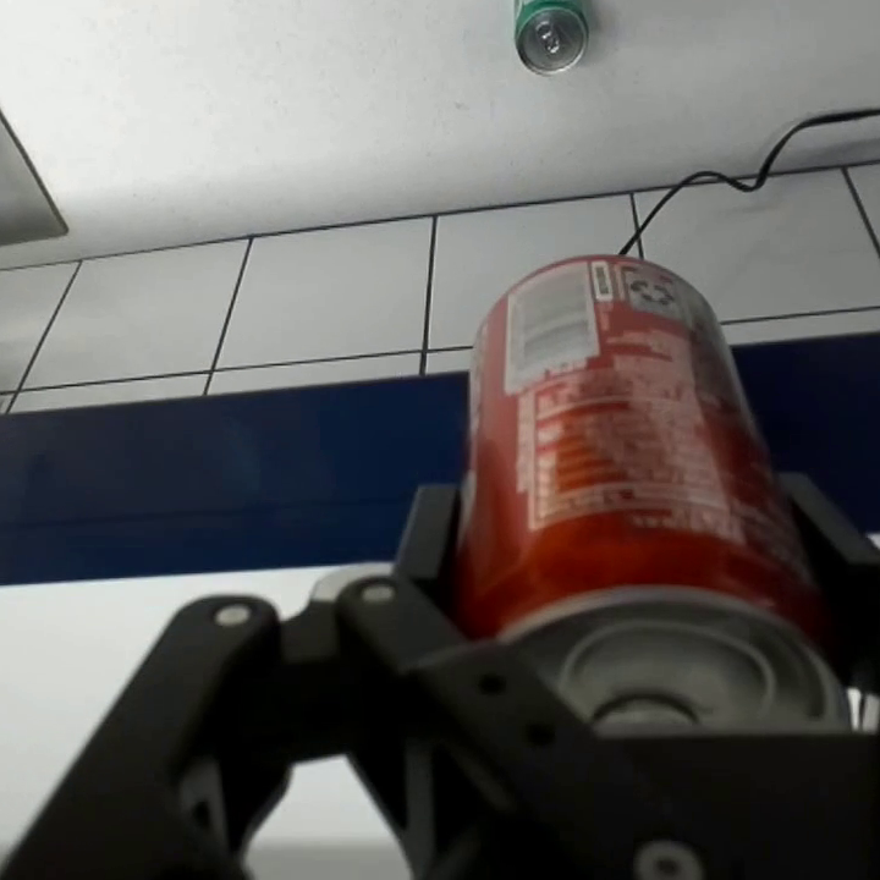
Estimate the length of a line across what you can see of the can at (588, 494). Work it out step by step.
Actual size ~ 5.1 cm
Endpoints: (463, 498), (777, 488)
Size in the image = sqrt((777 - 463)**2 + (498 - 488)**2) = 314 px
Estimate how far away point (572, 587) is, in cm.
12.2
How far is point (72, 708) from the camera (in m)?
0.322
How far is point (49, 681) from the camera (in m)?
0.307
